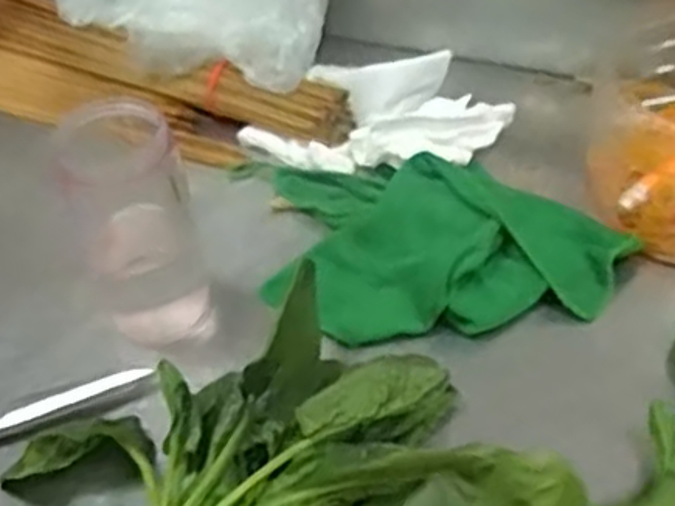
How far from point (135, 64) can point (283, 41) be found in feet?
0.473

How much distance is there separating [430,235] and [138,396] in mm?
204

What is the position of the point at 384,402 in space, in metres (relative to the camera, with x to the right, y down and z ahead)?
(0.022, 0.069, 0.442)

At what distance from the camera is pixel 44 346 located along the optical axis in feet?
1.912

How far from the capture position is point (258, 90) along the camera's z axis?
688 millimetres

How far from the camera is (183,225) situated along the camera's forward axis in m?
0.543

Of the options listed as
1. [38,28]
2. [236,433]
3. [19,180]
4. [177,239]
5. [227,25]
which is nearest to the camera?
[236,433]

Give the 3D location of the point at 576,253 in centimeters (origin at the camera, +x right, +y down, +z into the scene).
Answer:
(14.6, 0.0, 58.6)

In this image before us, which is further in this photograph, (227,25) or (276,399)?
(227,25)

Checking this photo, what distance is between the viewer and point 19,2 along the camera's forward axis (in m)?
0.829

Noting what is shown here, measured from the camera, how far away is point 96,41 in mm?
743

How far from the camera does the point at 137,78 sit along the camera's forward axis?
73.9cm

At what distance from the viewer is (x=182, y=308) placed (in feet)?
1.913

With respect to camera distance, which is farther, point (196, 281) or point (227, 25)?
point (227, 25)

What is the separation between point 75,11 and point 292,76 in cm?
15.4

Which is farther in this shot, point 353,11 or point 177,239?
point 353,11

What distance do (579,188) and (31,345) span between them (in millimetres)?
368

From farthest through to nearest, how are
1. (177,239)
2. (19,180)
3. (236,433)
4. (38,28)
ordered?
(38,28) > (19,180) > (177,239) > (236,433)

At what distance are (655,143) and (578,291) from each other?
4.25 inches

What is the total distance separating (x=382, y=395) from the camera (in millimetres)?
443

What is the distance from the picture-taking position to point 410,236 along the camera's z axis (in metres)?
0.603

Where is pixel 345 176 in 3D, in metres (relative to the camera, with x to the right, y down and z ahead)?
(0.005, -0.054, 0.669)

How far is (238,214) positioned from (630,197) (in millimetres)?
266
